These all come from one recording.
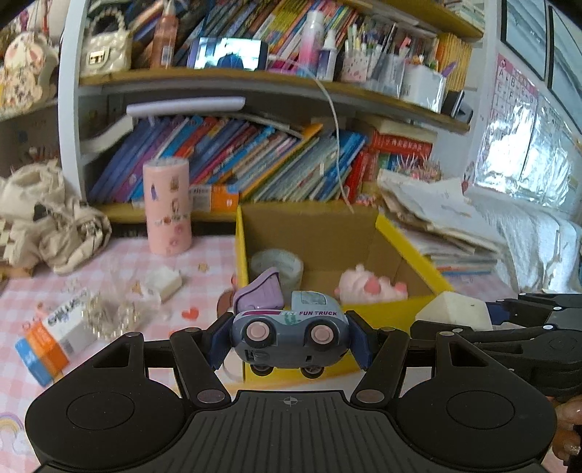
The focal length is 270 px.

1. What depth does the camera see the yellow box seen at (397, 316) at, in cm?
26.3
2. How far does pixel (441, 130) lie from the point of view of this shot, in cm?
64.4
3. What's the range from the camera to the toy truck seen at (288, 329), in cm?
11.7
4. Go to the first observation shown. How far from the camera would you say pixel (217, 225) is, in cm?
57.3
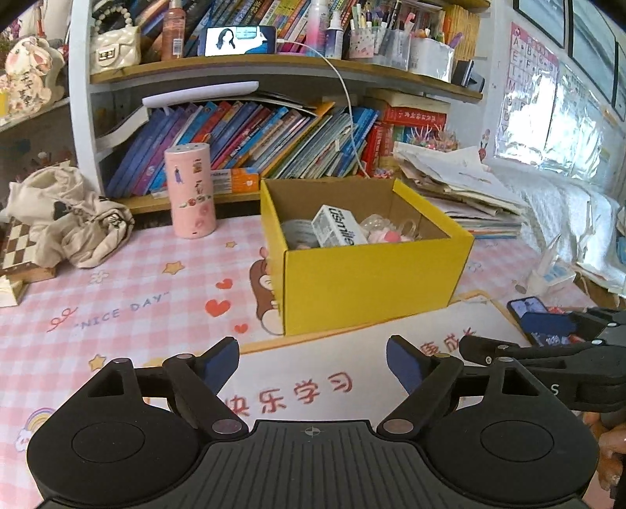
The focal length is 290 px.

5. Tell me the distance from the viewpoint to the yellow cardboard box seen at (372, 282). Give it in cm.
31.8
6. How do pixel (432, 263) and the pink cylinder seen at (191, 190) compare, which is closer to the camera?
pixel (432, 263)
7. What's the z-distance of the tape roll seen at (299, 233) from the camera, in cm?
49.0
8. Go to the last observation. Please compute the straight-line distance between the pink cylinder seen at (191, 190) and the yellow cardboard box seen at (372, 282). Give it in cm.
33.7
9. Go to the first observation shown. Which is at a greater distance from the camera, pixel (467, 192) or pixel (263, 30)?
pixel (467, 192)
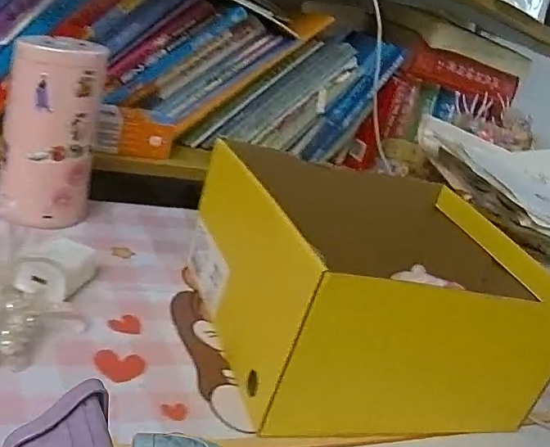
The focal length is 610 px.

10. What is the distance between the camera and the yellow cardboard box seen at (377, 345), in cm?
34.9
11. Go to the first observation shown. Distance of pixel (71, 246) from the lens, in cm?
37.7
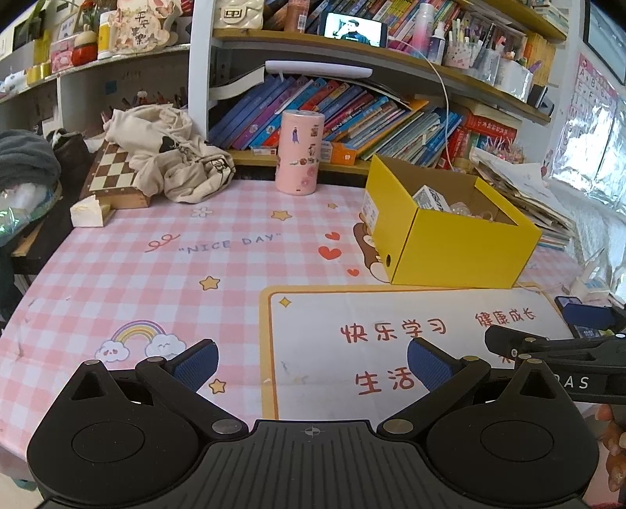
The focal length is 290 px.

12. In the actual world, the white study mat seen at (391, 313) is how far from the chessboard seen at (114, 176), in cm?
52.9
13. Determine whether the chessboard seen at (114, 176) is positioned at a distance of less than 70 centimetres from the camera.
Yes
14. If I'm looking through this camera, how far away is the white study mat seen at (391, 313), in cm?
34.6
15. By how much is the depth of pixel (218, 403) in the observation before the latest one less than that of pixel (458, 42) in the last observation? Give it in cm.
10.1
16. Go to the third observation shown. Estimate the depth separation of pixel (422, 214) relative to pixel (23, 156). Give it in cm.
10.1
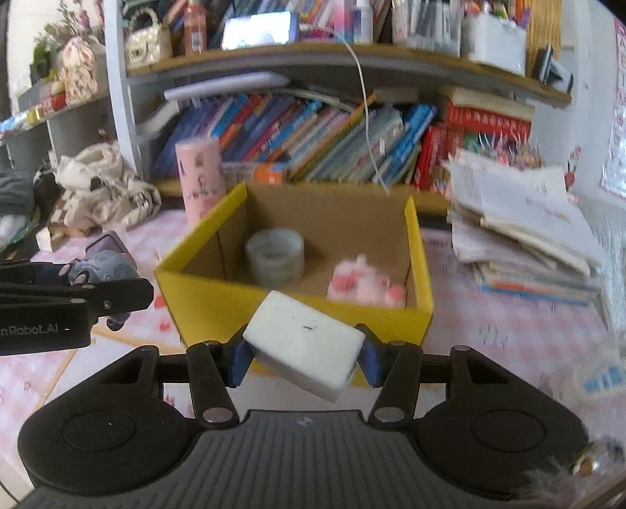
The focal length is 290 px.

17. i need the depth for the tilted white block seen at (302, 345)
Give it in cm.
11.3
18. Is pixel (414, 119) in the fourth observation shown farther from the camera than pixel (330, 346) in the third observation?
Yes
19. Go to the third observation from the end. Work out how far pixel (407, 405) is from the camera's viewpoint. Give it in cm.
38.5
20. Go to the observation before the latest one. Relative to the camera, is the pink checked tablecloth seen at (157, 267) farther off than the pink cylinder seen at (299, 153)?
No
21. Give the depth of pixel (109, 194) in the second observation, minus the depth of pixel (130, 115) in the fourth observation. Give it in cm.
12.3
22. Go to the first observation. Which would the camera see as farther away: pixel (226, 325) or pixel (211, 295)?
pixel (211, 295)
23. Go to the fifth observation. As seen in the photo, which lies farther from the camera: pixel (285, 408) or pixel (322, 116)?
pixel (322, 116)
